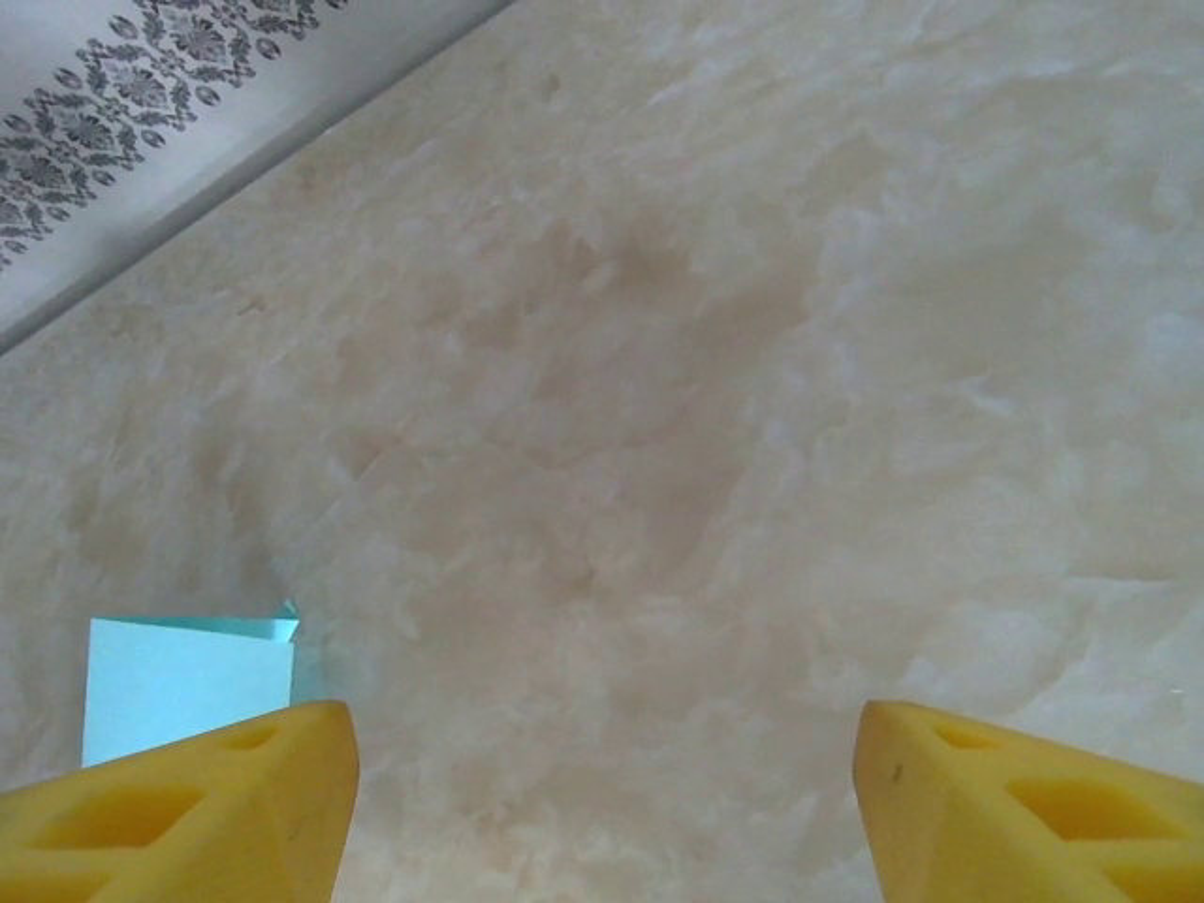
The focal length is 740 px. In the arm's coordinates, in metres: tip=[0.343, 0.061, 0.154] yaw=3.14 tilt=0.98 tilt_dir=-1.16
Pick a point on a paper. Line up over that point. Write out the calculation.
Paper: pixel (170, 678)
Spot straight below the gripper: (867, 761)
Error right in the picture ≈ -0.272 m
Error up in the picture ≈ 0.036 m
Picture right, in the arm's axes = (cos(yaw), sin(yaw)) = (cos(3.14), sin(3.14)) = (-1.000, 0.002)
Picture up, in the arm's axes = (-sin(yaw), cos(yaw)) = (-0.002, -1.000)
Move = error right * picture right + error up * picture up = -0.272 * (-1.000, 0.002) + 0.036 * (-0.002, -1.000) = (0.272, -0.037) m
New position = tip + move = (0.343, 0.061) + (0.272, -0.037) = (0.615, 0.024) m
Length of the move = sqrt(0.272^2 + (-0.037)^2) = 0.275 m
Lined up before moving (within 0.02 m)? 0.275 >= 0.02, so no
